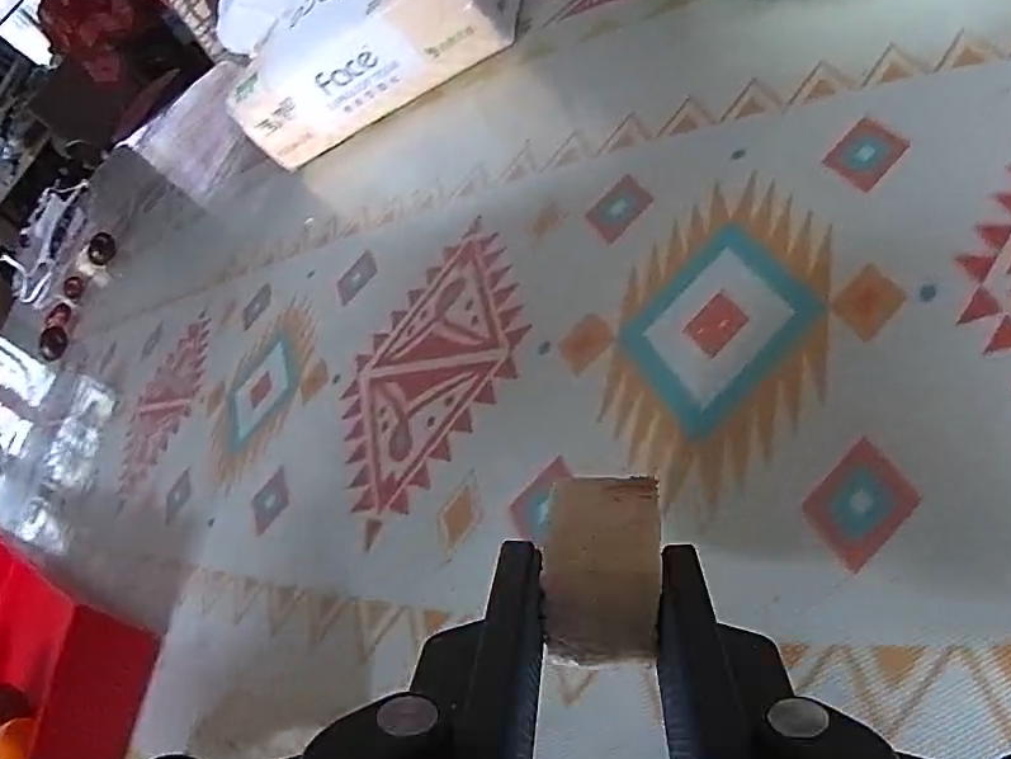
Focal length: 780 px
**Question:** Moving the similar beige block at (600, 534) so it sits at the red box at (22, 631): farther from the camera, or closer to the camera?
(1) closer
(2) farther
**Answer:** (2) farther

**Question:** Locate the similar beige block at (600, 534) first; is the red box at (22, 631) on its left or right side in the image?
(1) right
(2) left
**Answer:** (2) left

**Question:** In terms of width, is the similar beige block at (600, 534) smaller than 0.03 m?
(1) No
(2) Yes
**Answer:** (2) Yes

